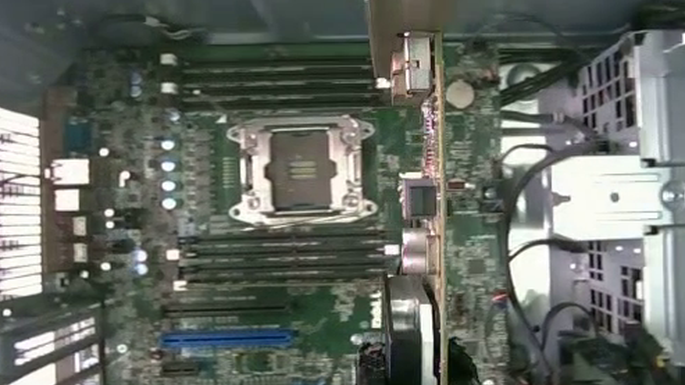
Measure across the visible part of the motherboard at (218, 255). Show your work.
Real size ≈ 30.4 cm
Edge pixels: (50, 261), (497, 247)
Size in pixels = √((497 − 50)² + (261 − 247)²) = 447 px
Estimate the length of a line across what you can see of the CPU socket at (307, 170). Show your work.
Real size ≈ 8.5 cm
Edge pixels: (241, 172), (362, 169)
Size in pixels = √((362 − 241)² + (172 − 169)²) = 121 px
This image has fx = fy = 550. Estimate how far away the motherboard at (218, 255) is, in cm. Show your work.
Distance from the camera = focal length × real size / size in pixels = 550 × 30.4 / 447 = 37.4 cm
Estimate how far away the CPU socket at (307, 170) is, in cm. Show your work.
Distance from the camera = focal length × real size / size in pixels = 550 × 8.5 / 121 = 38.6 cm
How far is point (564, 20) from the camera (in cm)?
36.1
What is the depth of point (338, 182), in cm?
38.5
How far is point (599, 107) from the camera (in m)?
0.37
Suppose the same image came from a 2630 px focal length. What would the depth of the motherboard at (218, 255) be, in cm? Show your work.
Distance from the camera = focal length × real size / size in pixels = 2630 × 30.4 / 447 = 178.9 cm
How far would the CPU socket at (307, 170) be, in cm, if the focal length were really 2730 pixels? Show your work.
Distance from the camera = focal length × real size / size in pixels = 2730 × 8.5 / 121 = 191.8 cm
